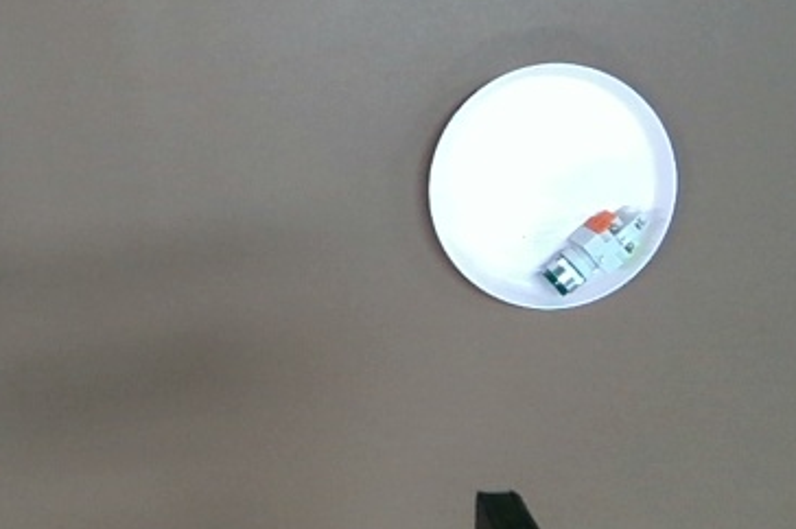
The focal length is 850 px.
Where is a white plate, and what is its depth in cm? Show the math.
Location: (499, 167)
Edges: (463, 275), (641, 97)
Apparent size = √((641 - 463)² + (275 - 97)²) = 252 px
Actual size ≈ 18.7 cm
Depth = focal length · actual size / apparent size = 850 · 18.7 / 252 = 63.1 cm
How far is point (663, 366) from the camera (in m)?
0.66
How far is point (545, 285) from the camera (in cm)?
64.7
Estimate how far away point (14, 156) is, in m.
0.65
